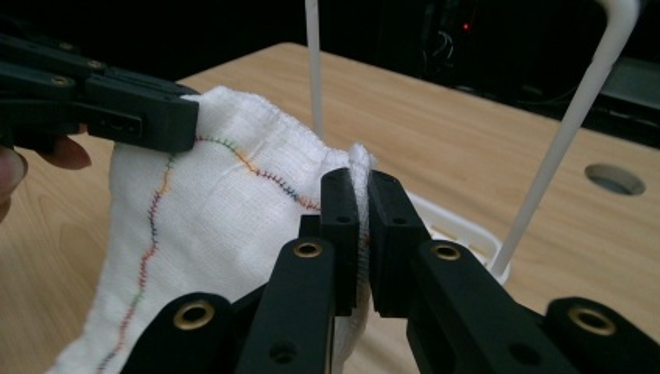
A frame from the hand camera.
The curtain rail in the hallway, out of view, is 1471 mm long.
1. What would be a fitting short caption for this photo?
Black grippers holding a cloth
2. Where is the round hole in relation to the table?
The round hole is in the tabletop, on the right side of the view.
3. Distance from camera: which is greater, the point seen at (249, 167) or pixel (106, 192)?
Pixel (106, 192).
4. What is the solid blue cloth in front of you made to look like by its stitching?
The cloth isn't blue; it's white with multicoloured zigzag stitching.
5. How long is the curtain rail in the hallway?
The curtain rail in the hallway is 1471 mm long.
